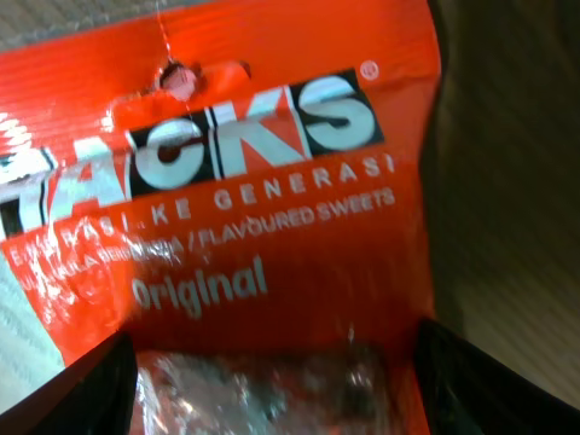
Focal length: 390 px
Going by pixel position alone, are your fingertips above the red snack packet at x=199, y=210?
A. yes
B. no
B. no
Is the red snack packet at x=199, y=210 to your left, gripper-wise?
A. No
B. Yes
B. Yes
